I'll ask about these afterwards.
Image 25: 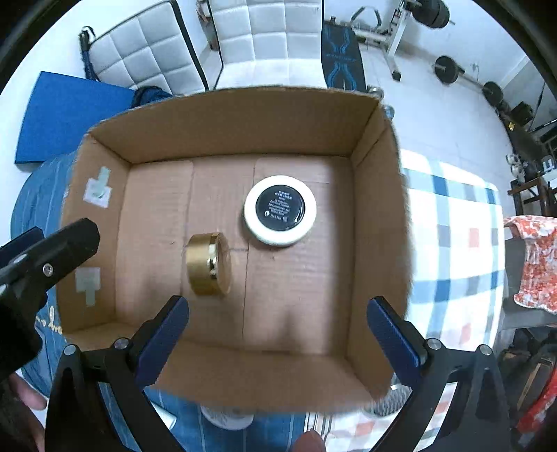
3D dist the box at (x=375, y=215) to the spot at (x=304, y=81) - 679 mm
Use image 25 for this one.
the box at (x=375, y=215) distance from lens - 173 mm
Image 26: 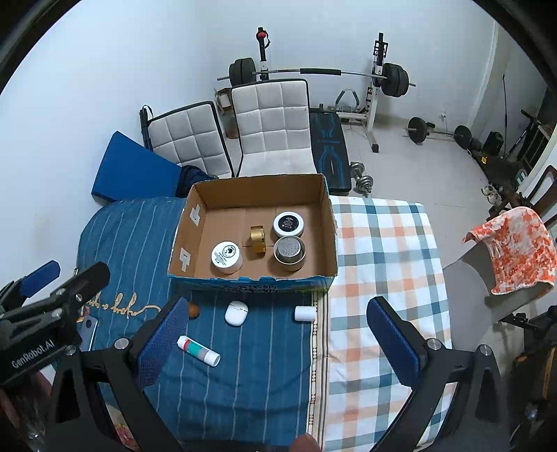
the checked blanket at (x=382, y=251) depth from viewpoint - 472 mm
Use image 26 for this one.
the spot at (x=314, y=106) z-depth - 1831 mm
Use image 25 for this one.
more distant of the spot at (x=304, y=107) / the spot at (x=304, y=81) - the spot at (x=304, y=81)
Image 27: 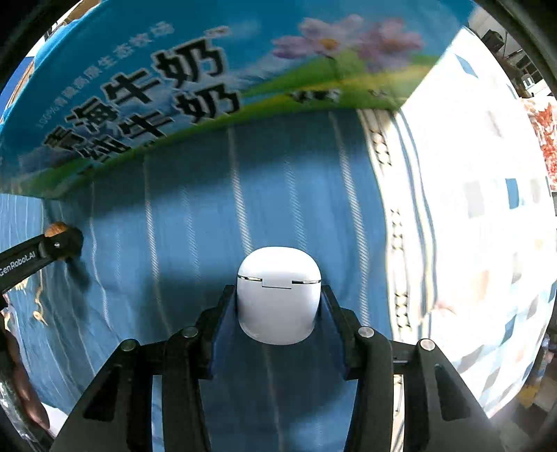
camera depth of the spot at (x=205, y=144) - 140 mm
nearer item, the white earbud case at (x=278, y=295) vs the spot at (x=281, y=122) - the white earbud case at (x=278, y=295)
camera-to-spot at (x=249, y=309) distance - 109 mm
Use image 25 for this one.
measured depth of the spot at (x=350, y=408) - 111 mm
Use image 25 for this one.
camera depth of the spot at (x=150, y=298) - 230 mm
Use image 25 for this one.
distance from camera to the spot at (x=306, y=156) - 240 mm
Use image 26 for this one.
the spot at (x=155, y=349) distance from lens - 70 mm
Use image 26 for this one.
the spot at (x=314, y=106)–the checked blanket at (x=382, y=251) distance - 1904 mm
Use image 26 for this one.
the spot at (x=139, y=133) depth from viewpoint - 807 mm
